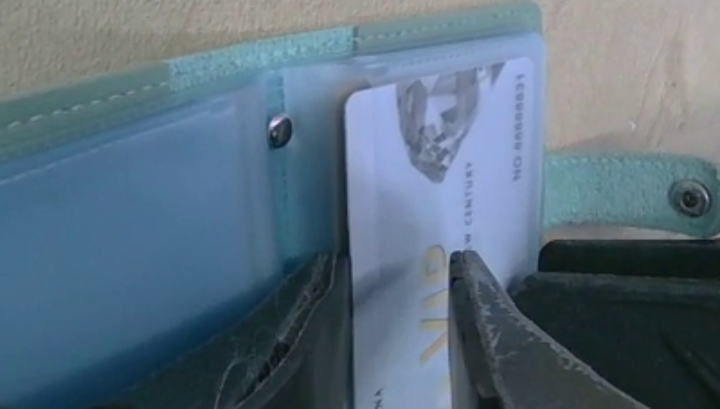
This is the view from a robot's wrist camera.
(1) Quick one: depth of the surface at column 260, row 254? Answer in millimeters. Leave out the unit.
Solution: 138
(2) How far is the surface at column 663, row 272 located from the surface at column 468, row 330? Answer in millimeters. Leave out the unit.
Solution: 100
(3) The surface at column 495, row 319 — depth? Answer in millimeters. Leave out the unit.
Solution: 103
(4) What is the depth value of the surface at column 468, row 330? Answer in millimeters. Leave out the unit.
Solution: 103
(5) Is the separation between the surface at column 663, row 272 and the camera under 100 mm?
Solution: No.
